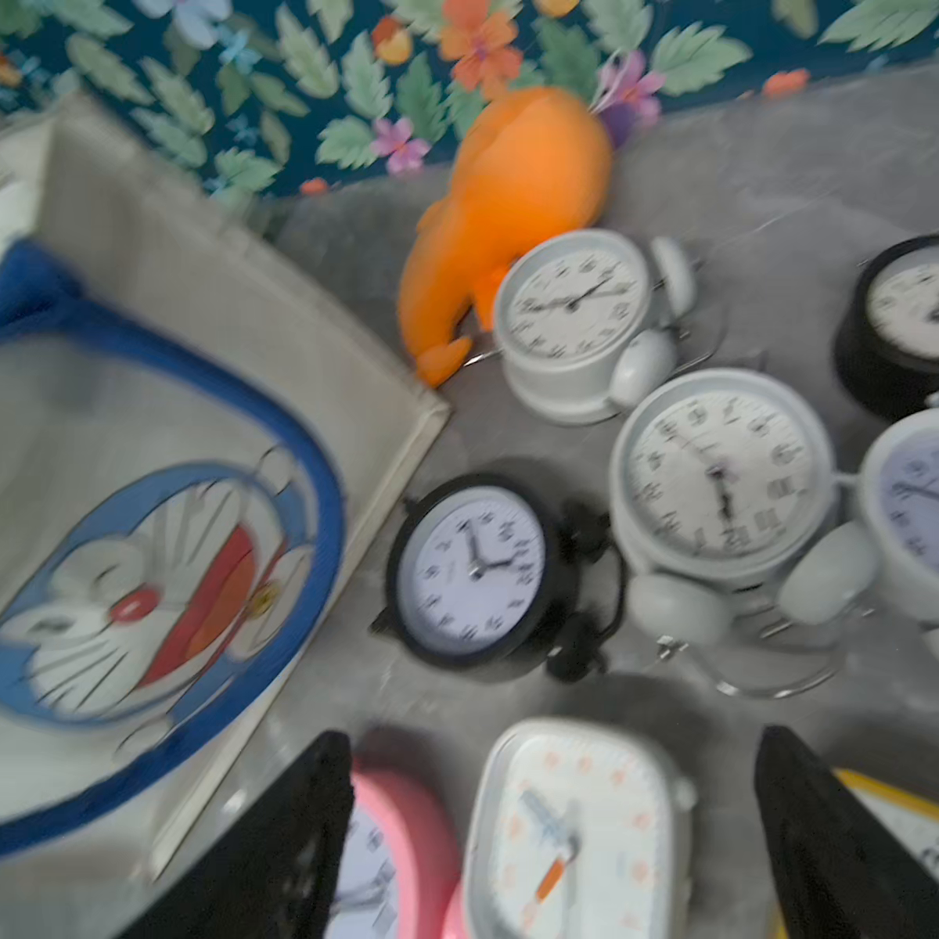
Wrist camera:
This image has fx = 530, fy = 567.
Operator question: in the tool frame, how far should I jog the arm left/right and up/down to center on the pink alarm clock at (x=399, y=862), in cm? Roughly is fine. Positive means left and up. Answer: (+6, -17)
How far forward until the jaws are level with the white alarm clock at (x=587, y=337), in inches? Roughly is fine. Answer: 9
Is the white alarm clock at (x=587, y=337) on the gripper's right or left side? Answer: right
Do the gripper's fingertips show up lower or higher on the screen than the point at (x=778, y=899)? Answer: higher
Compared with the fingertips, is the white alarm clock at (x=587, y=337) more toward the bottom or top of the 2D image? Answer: top
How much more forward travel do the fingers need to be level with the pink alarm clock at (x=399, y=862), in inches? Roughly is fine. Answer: 3
